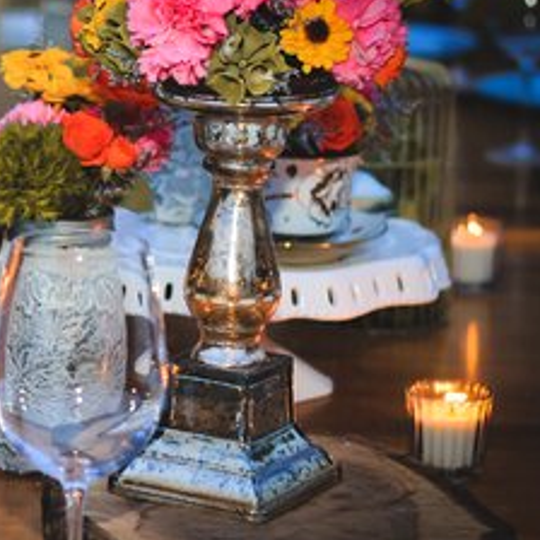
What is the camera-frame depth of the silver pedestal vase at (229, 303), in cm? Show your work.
Opposite edges: (281, 96), (221, 509)
True size across the view ~ 24.3 cm
Size in the image = sqrt((281 - 221)**2 + (509 - 96)**2) = 417 px
Focal length ~ 2540 px
Depth = focal length * true size / size in the image = 2540 * 24.3 / 417 = 148.0 cm
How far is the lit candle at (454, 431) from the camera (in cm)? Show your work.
Opposite edges: (449, 379), (449, 472)
True size across the view ~ 5.9 cm
Size in the image = 472 - 379 = 93 px
Depth = focal length * true size / size in the image = 2540 * 5.9 / 93 = 161.1 cm
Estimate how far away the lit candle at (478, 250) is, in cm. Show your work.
Opposite edges: (475, 213), (475, 287)
True size across the view ~ 6.1 cm
Size in the image = 287 - 213 = 74 px
Depth = focal length * true size / size in the image = 2540 * 6.1 / 74 = 209.4 cm
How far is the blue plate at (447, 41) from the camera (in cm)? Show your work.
Opposite edges: (406, 38), (478, 45)
True size across the view ~ 9.2 cm
Size in the image = sqrt((478 - 406)**2 + (45 - 38)**2) = 72 px
Depth = focal length * true size / size in the image = 2540 * 9.2 / 72 = 324.6 cm
